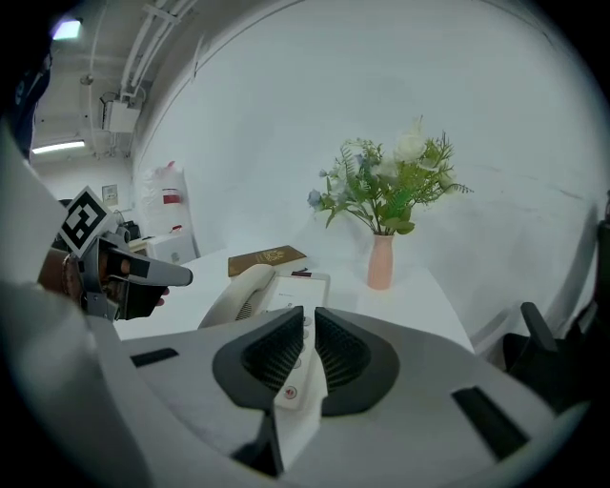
Which one is farther, camera-wise: the spot at pixel (292, 344) or the spot at pixel (260, 267)?

spot at pixel (260, 267)

Quick one: depth of the spot at pixel (295, 233), in millimetres? Just the number.

525

If you measured from the camera, would the spot at pixel (195, 320) or the spot at pixel (221, 311) be closer?

spot at pixel (221, 311)

The spot at pixel (289, 218) closer than the spot at pixel (417, 190)? Return a boolean.

False

Measure the straight-line distance from the spot at pixel (260, 267) to the spot at pixel (295, 233). [millimetres] Just the number.

274

